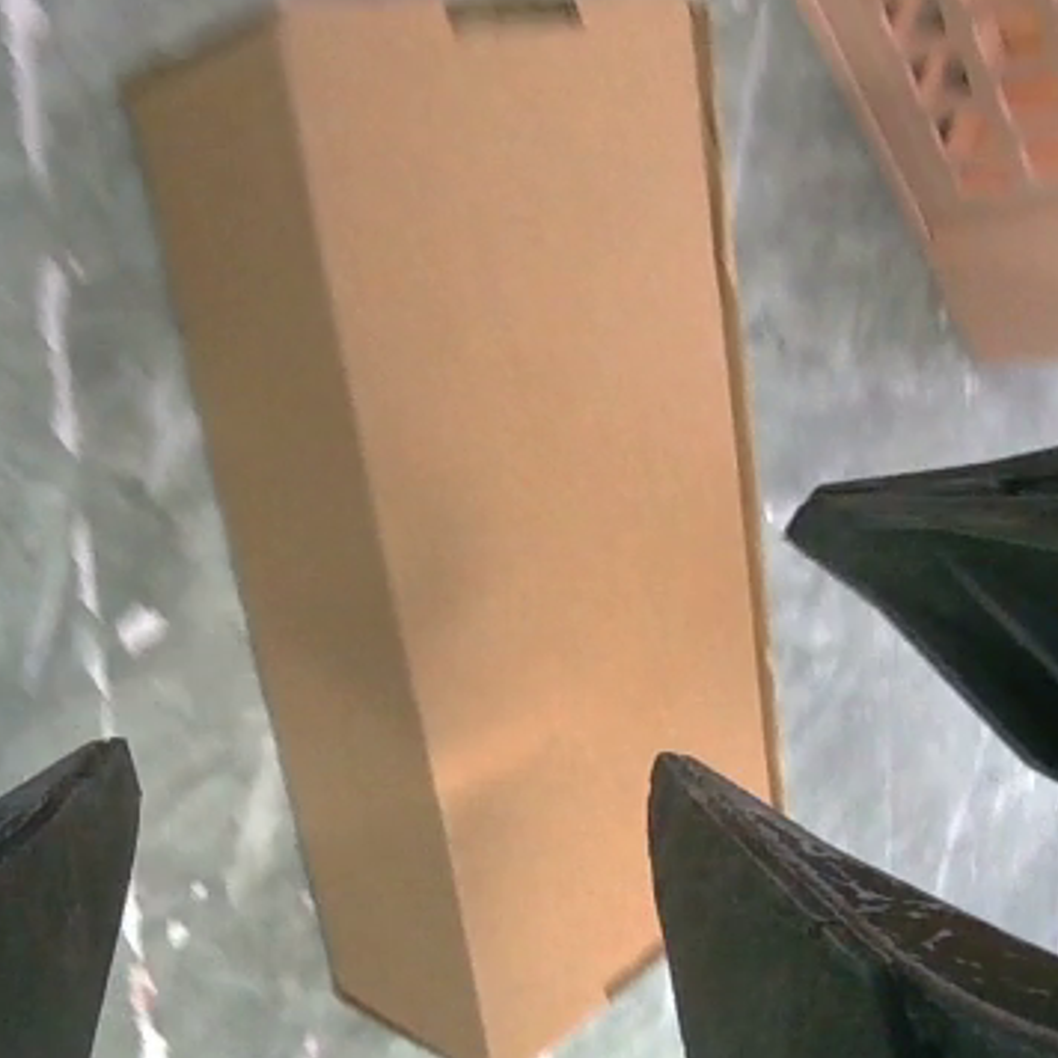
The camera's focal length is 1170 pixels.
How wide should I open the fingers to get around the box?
Around 10.5 cm

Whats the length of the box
Around 17.8 cm

